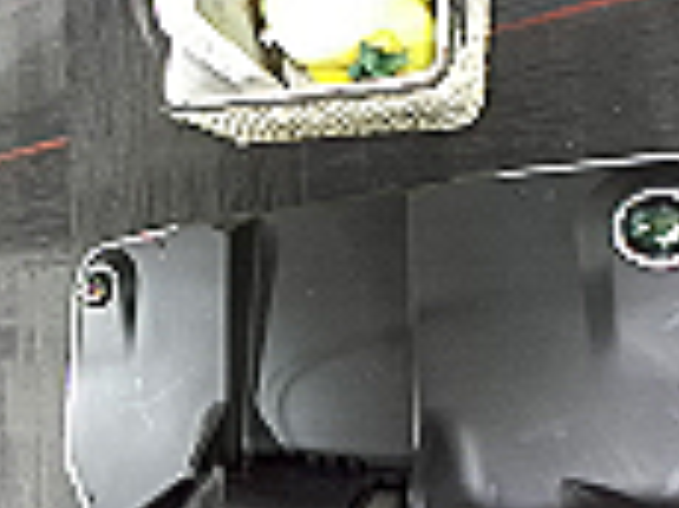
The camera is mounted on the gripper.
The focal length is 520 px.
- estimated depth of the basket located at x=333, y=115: 25.3 inches
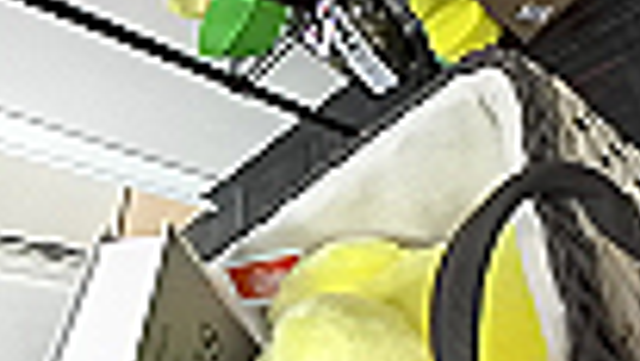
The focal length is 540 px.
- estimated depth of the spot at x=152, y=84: 38.0 inches
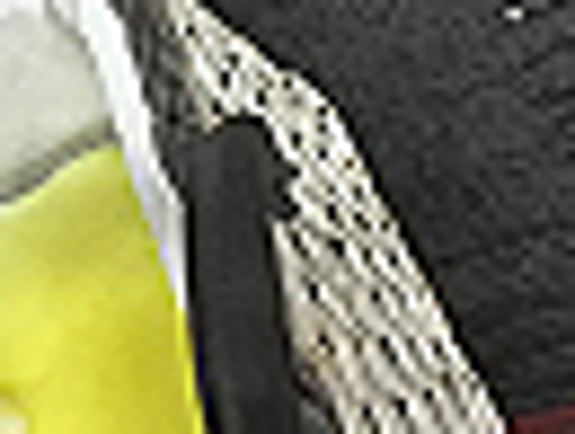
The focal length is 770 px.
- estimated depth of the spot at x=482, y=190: 12.7 inches
